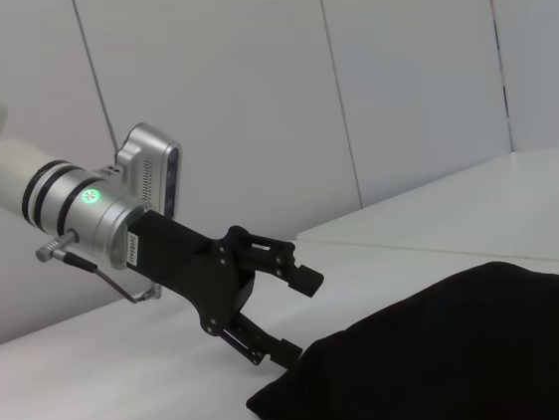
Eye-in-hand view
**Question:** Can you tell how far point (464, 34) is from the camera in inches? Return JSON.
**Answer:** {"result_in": 45.1}

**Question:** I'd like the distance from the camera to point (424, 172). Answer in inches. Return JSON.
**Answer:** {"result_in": 44.4}

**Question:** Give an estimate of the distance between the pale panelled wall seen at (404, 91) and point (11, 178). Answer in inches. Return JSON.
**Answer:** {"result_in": 31.2}

